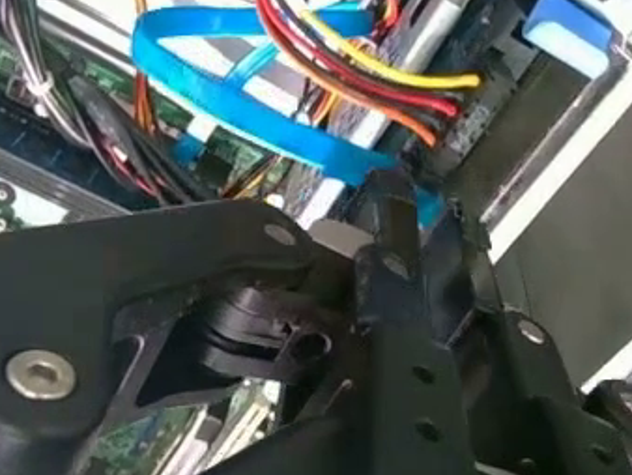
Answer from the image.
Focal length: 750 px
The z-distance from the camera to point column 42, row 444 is 6.5 centimetres.
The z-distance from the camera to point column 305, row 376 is 11.2 centimetres.
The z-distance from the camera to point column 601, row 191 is 25.6 centimetres.
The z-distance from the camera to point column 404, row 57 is 16.0 centimetres.
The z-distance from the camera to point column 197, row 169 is 28.0 centimetres.
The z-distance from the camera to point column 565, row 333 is 23.6 centimetres.
